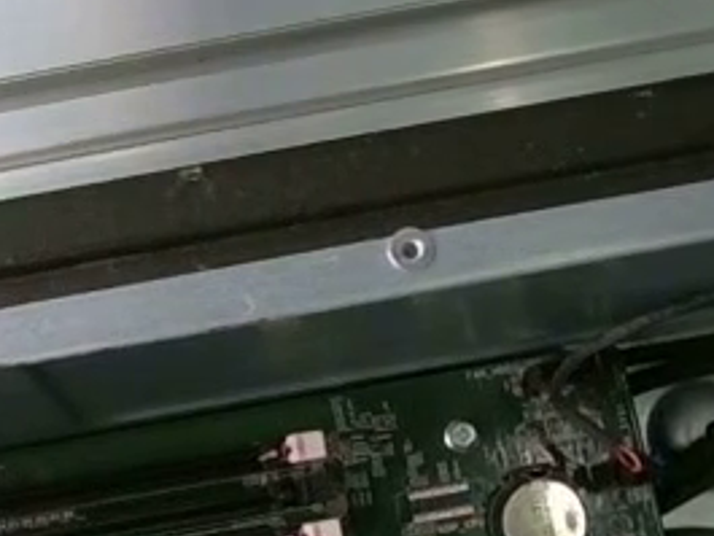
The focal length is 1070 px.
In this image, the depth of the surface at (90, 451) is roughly 253 millimetres.
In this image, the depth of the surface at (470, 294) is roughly 128 millimetres.
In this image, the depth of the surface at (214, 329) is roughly 118 millimetres.
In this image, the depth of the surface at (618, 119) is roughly 128 millimetres.
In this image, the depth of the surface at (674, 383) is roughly 297 millimetres.
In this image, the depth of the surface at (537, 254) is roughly 124 millimetres.
